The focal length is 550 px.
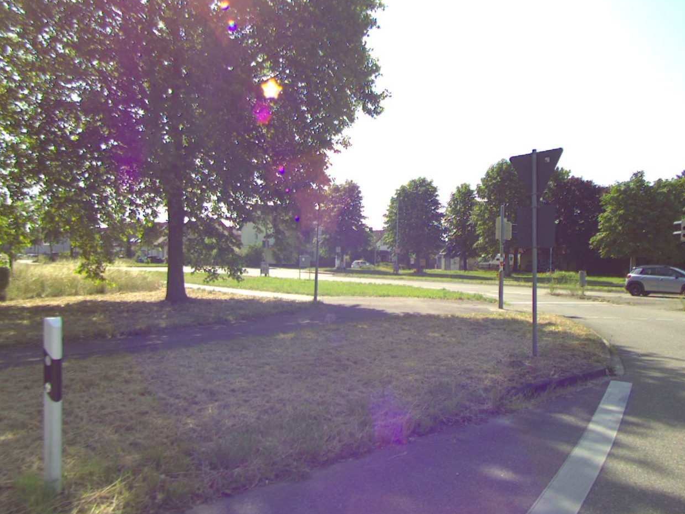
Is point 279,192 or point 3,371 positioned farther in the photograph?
point 279,192

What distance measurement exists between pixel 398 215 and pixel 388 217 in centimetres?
224

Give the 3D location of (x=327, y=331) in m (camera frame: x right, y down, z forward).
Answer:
(-0.34, 1.49, 11.49)

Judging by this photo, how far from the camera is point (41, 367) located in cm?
718

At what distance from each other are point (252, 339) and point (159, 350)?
5.82 ft

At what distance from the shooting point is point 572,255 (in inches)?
2721

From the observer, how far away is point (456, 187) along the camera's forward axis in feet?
248

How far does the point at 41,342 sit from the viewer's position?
10175 millimetres

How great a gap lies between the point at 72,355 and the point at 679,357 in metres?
10.1

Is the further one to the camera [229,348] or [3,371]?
[229,348]

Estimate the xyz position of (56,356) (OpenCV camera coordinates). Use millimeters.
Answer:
(-4712, 1579, 8793)

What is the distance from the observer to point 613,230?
2103 inches

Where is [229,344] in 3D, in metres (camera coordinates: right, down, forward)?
(-2.03, 1.50, 9.68)

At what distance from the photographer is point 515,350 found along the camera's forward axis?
332 inches

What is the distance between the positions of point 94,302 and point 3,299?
4.70 meters

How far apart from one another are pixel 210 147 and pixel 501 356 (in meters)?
10.8

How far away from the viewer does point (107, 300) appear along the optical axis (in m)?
21.4

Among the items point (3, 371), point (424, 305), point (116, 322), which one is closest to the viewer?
point (3, 371)

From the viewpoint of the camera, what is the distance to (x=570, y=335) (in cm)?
1075

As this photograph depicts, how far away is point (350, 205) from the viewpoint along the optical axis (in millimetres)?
70300

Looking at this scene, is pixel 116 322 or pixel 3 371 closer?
pixel 3 371

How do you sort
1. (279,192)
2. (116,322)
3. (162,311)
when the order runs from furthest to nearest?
(279,192) > (162,311) > (116,322)

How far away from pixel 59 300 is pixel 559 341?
64.8 ft
